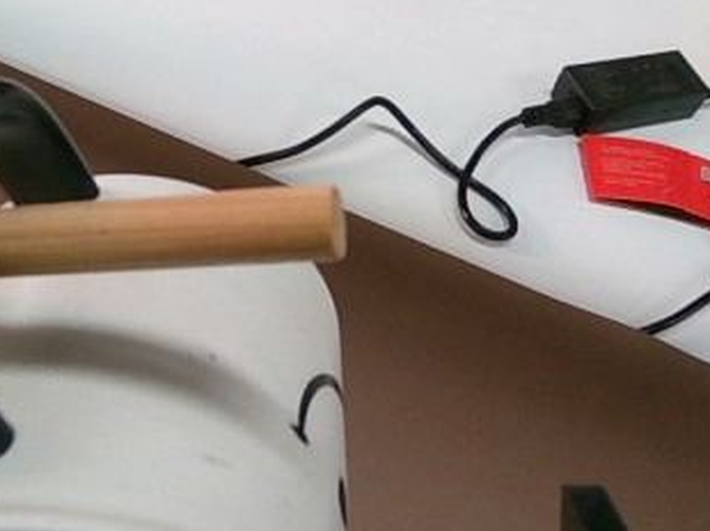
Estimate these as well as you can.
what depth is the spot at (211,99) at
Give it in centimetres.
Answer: I'd say 58 cm.
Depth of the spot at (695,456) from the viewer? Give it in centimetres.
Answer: The depth is 49 cm.
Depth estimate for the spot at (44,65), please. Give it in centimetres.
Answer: 56 cm or so.
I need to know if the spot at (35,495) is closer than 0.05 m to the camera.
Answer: no
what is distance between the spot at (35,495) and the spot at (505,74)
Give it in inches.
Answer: Close to 23 in.
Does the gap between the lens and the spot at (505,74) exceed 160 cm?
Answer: no
